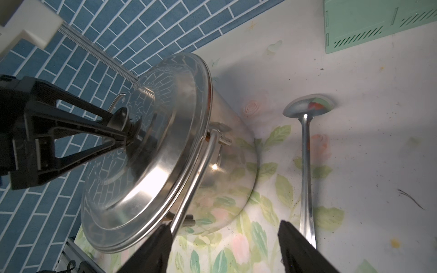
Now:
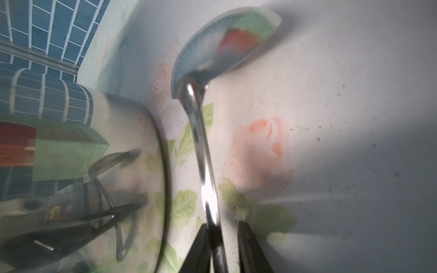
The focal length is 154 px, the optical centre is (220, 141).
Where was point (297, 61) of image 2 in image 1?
[335, 118]
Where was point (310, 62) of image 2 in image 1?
[340, 119]
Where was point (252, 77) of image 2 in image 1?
[315, 119]
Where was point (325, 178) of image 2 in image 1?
[344, 156]
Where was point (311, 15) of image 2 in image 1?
[341, 104]
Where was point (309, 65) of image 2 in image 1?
[340, 120]
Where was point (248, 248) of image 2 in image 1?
on the gripper
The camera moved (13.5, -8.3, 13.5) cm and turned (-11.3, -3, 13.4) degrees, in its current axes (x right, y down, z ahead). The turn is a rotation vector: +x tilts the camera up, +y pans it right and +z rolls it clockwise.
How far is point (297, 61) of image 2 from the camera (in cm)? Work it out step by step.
In image 1: (335, 118)
Lens distortion: small, but non-square pixels can throw off triangulation
Depth by eye ≈ 8.7 cm
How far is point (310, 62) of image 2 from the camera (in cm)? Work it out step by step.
In image 1: (340, 119)
Lens distortion: small, but non-square pixels can throw off triangulation
Depth by eye ≈ 8.2 cm
